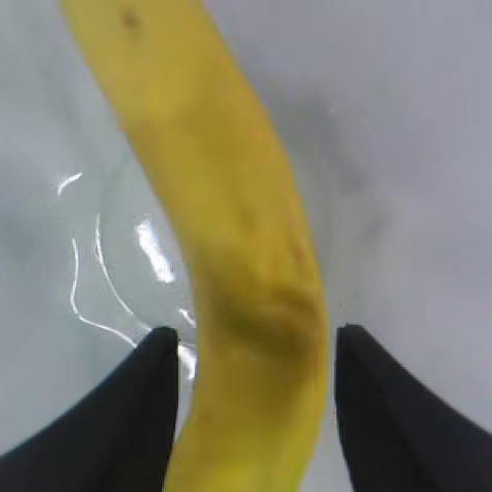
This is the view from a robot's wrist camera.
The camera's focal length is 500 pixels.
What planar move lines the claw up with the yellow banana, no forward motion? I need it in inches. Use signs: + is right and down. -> (-0.7, -2.1)
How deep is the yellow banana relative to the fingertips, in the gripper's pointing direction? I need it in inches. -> 1.8
